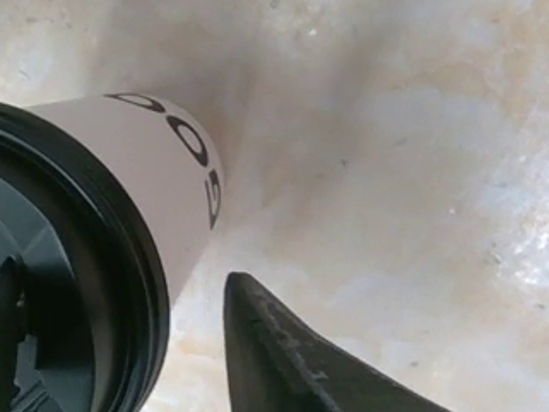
<question>Depth of point (423, 21) from the viewer?</question>
<answer>About 8.9 in</answer>
<question>Give me the depth of point (332, 0).</question>
<answer>About 9.0 in</answer>
<question>Are the camera and point (320, 368) separated by more than 8 in? (Y/N)</question>
<answer>N</answer>
<question>Estimate how far point (385, 385) lies from point (281, 323) in the physical scene.</question>
<answer>About 0.9 in</answer>
